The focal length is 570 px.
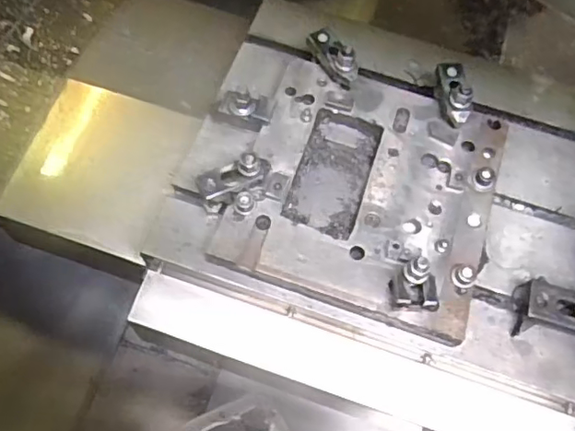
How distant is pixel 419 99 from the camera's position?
2.803ft

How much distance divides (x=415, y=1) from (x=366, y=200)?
0.90 m

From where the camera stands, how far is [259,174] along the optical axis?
2.492ft

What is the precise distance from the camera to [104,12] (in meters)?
1.02

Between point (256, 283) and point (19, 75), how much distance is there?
0.56m

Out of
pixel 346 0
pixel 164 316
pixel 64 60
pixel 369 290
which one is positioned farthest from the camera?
pixel 346 0

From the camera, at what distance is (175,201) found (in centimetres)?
79.4

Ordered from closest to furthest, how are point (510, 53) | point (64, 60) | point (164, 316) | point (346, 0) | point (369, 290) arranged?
point (369, 290)
point (164, 316)
point (64, 60)
point (510, 53)
point (346, 0)

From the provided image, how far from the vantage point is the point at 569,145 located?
0.87 metres

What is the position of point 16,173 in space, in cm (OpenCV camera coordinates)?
(-41.3, -6.4, 87.2)

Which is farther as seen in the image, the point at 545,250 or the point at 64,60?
the point at 64,60

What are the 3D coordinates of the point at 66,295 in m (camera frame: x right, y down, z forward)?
(-0.473, 0.171, 1.228)

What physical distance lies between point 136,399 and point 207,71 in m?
0.63

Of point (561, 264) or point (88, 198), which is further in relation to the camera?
point (88, 198)

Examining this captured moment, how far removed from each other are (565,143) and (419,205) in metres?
0.27

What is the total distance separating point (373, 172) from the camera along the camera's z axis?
808 millimetres

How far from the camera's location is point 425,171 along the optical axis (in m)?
0.81

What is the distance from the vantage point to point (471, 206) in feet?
2.58

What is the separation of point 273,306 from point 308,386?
0.20 meters

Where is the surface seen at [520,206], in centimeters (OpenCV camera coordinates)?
(33.8, -1.3, 83.3)

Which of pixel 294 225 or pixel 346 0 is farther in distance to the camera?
pixel 346 0

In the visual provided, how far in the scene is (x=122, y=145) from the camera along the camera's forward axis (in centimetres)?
90.6

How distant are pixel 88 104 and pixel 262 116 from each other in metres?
0.30
